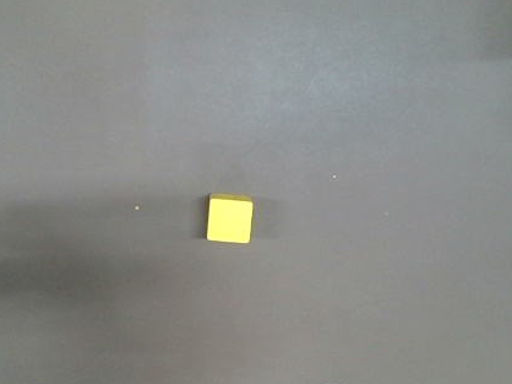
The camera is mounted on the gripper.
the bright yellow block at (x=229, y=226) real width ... 1.9 in
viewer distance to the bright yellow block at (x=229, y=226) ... 21.4 in
